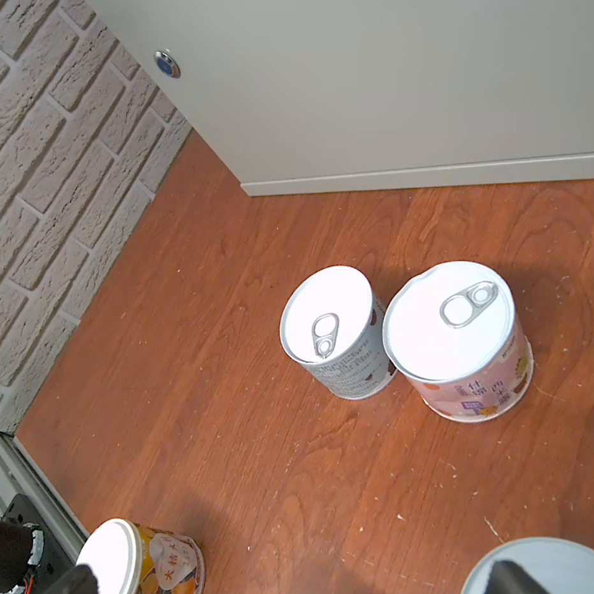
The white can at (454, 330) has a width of 6.7 centimeters.
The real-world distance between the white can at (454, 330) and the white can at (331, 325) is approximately 8.6 centimeters.
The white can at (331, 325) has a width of 6.5 centimeters.
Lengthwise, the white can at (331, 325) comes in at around 9.5 centimeters.
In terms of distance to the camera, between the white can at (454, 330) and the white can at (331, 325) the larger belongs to the white can at (331, 325).
